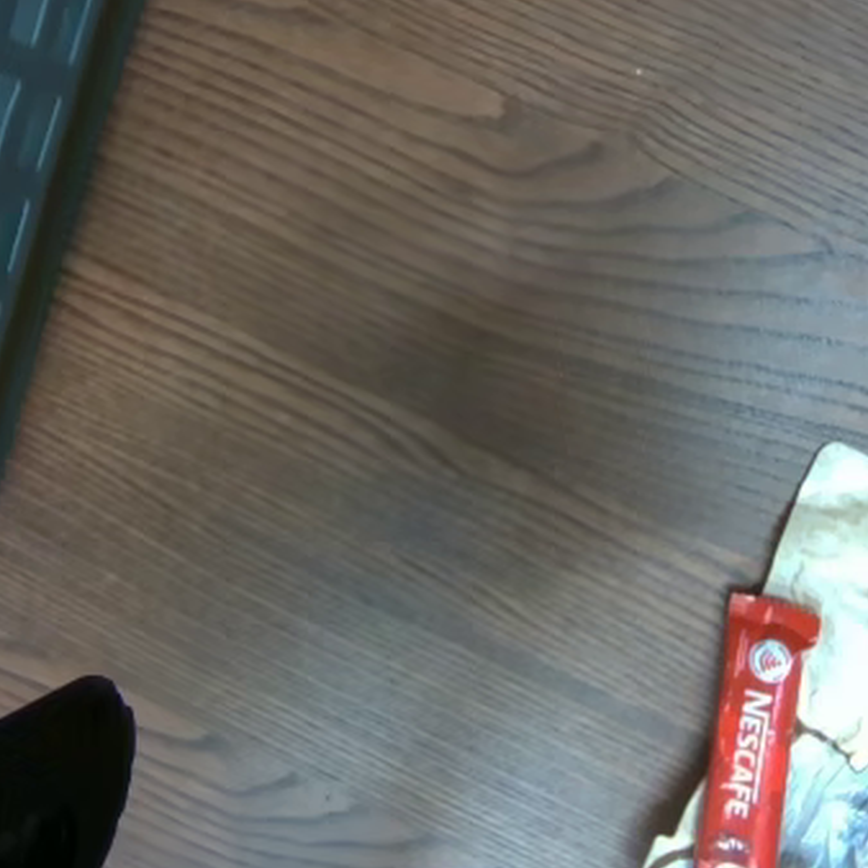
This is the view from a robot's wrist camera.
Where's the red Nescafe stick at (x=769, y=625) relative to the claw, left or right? Right
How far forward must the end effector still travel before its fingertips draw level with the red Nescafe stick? 175mm
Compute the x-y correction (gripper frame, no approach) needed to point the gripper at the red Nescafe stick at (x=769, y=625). 78mm to the right; 128mm down
